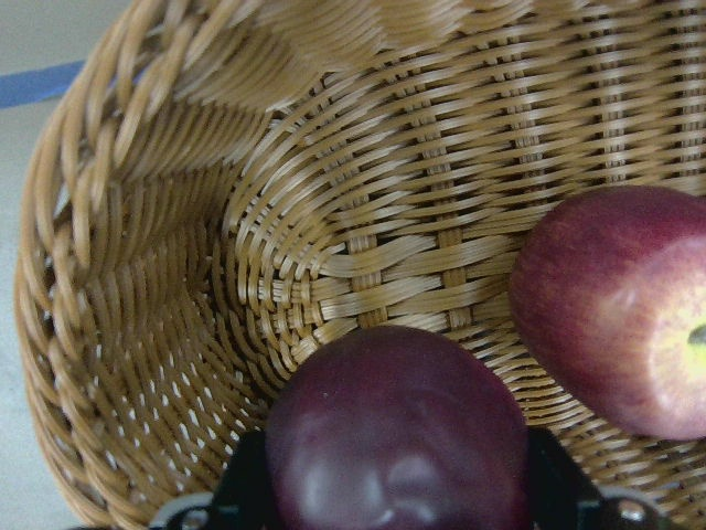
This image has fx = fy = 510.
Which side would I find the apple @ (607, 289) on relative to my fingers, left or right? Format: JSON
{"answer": "right"}
